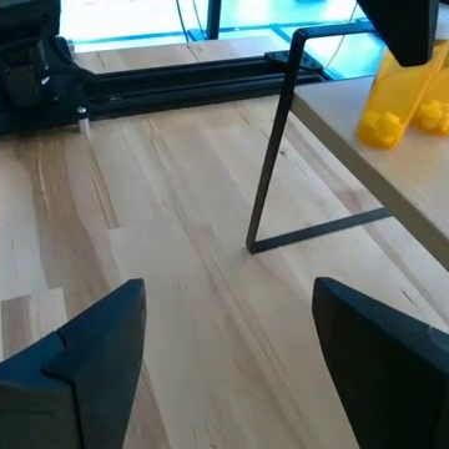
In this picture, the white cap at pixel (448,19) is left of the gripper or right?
right
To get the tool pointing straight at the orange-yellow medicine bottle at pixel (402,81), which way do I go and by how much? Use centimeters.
right: 8.1 and up: 5.3
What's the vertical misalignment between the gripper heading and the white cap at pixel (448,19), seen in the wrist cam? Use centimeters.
up: 7.7
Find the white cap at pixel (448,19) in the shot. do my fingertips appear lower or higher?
lower
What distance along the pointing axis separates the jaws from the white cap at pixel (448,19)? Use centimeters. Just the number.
8.4
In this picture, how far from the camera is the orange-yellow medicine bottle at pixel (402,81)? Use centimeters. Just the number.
18.0
